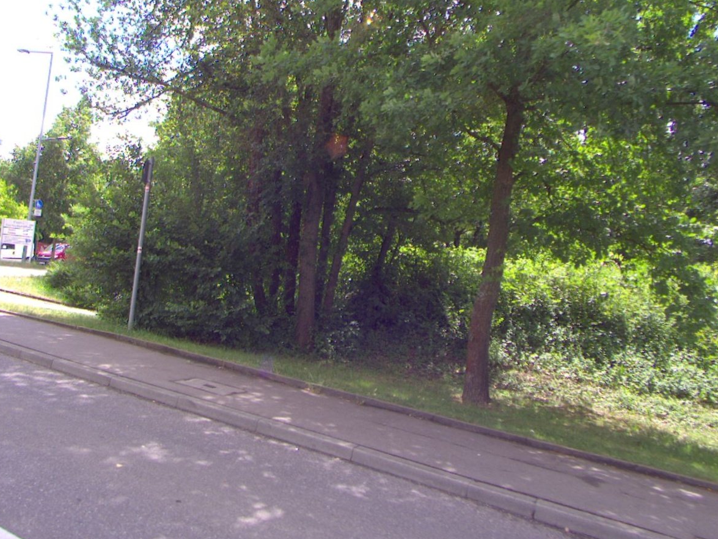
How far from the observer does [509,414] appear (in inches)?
343

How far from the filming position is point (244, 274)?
1078 cm

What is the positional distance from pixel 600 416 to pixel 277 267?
6484mm

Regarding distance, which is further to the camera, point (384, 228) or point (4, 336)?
point (384, 228)

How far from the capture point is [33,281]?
21.4 m

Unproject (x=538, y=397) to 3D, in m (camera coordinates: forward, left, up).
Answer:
(10.70, -2.97, -2.09)

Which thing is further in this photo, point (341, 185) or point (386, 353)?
point (386, 353)

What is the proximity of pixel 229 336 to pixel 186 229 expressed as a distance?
6.58ft

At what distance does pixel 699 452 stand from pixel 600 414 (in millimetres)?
2182

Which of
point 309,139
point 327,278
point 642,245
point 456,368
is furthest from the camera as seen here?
point 327,278

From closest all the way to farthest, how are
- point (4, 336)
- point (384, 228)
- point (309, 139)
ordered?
point (4, 336) → point (309, 139) → point (384, 228)

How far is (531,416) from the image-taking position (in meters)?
8.67

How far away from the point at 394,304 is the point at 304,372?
544 cm

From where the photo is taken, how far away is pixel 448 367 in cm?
1189

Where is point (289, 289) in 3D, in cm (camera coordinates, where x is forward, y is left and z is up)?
(1316, 154, -42)

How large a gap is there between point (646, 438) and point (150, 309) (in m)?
8.15

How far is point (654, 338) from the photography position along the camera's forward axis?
1214 centimetres

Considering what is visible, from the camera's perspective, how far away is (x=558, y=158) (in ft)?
33.6

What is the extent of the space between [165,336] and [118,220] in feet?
7.65

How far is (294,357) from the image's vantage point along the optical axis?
11142 mm

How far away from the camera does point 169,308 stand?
1092cm

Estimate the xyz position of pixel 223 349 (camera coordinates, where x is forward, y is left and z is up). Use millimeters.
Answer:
(10533, 2416, -1368)

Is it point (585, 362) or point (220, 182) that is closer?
point (585, 362)
